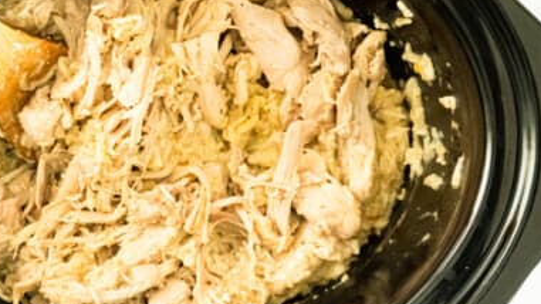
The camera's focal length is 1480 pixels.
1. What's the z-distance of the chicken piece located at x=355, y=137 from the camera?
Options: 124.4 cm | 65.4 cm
65.4 cm
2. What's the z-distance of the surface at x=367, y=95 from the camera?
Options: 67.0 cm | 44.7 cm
67.0 cm
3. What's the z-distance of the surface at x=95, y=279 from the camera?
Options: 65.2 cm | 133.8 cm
65.2 cm
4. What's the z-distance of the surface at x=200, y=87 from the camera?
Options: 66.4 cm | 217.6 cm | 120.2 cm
66.4 cm
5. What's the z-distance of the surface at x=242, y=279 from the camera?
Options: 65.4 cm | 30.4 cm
65.4 cm
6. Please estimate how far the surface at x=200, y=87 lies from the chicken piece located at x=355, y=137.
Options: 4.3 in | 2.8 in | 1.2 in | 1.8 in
2.8 in
